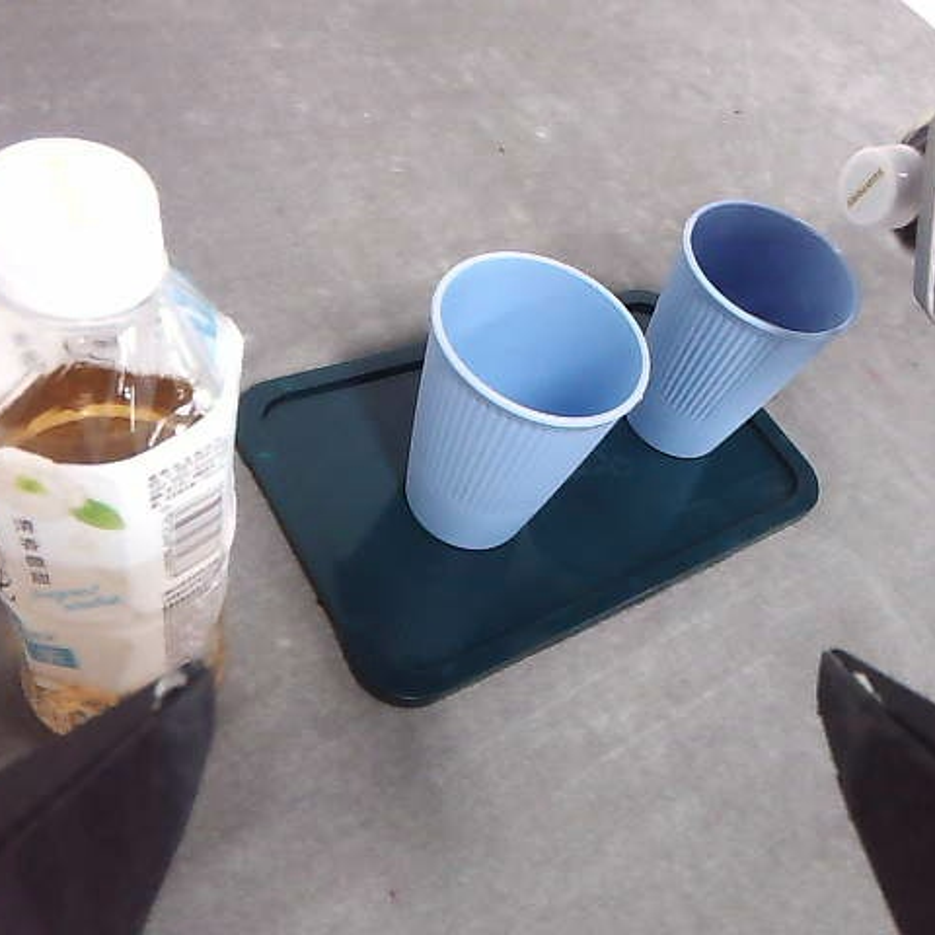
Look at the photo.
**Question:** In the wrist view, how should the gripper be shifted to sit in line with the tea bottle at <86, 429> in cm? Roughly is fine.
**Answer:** 9 cm to the left; 2 cm up

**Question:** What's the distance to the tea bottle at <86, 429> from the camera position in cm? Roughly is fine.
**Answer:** 17 cm

